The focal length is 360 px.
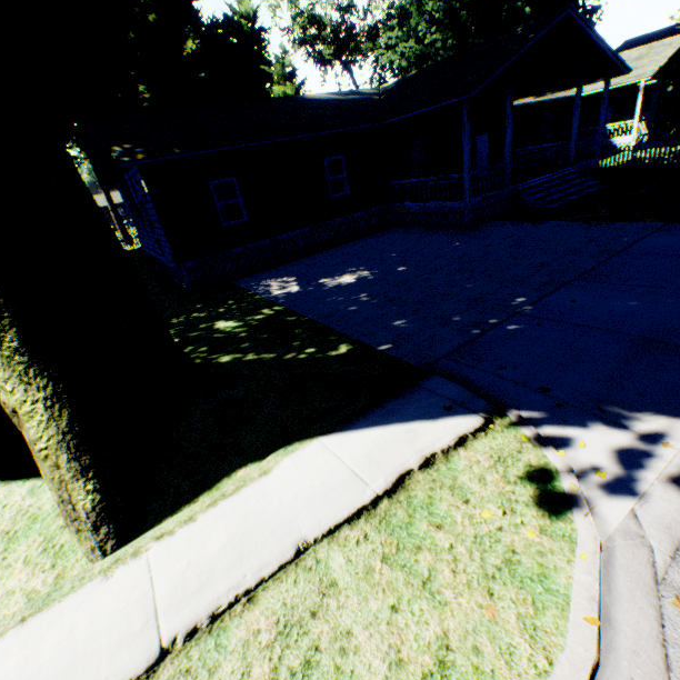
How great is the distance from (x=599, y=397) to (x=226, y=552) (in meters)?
4.74

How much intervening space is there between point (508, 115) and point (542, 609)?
16.1 meters

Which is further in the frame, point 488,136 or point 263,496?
point 488,136

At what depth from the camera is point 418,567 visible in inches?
119

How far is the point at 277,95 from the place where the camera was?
40.2 meters

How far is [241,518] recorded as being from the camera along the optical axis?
383cm

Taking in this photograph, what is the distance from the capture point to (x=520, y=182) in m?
16.1

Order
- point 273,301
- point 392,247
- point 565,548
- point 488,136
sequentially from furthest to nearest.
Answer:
point 488,136
point 392,247
point 273,301
point 565,548

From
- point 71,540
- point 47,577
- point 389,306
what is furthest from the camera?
point 389,306

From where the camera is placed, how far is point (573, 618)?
8.20ft

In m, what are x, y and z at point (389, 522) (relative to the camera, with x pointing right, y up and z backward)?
(0.49, -1.78, -3.44)

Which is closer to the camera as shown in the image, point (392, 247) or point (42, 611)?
point (42, 611)

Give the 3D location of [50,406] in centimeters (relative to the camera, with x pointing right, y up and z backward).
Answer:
(-332, -76, -410)

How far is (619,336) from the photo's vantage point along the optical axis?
5555mm

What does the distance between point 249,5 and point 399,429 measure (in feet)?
203

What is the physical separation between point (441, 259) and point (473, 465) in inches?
338

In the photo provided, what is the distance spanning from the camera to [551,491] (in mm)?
3400

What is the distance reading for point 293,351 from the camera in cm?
743

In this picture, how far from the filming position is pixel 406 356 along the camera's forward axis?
639 centimetres

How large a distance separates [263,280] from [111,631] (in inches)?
441

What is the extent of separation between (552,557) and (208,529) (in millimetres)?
3289

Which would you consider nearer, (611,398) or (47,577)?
(47,577)

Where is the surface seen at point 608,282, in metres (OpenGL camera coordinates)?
(5.63, 1.20, -7.43)
